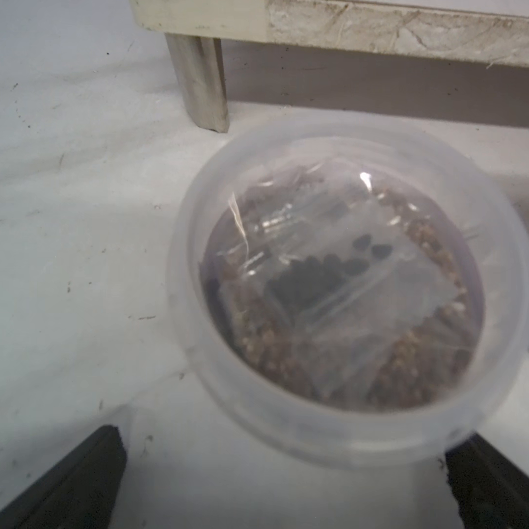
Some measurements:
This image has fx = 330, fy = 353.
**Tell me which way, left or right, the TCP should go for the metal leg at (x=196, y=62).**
left

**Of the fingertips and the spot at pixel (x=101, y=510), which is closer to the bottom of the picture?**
the spot at pixel (x=101, y=510)

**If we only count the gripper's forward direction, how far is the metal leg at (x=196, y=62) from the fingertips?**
approximately 10.3 cm

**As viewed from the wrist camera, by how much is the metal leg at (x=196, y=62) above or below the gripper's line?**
up by 9.4 cm

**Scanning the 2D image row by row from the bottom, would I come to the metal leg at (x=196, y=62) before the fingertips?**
no

